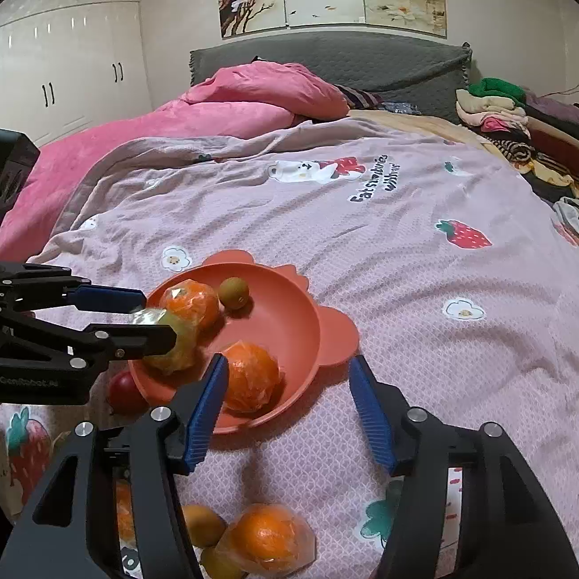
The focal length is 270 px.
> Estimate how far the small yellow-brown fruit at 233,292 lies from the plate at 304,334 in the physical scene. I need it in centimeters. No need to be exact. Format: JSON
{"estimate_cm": 7}
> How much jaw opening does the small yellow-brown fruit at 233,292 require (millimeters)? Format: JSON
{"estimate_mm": 24}
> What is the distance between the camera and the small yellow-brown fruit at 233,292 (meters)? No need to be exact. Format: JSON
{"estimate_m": 0.21}
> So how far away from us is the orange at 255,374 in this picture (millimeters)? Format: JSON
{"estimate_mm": 143}
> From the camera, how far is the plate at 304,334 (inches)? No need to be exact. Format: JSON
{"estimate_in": 7}
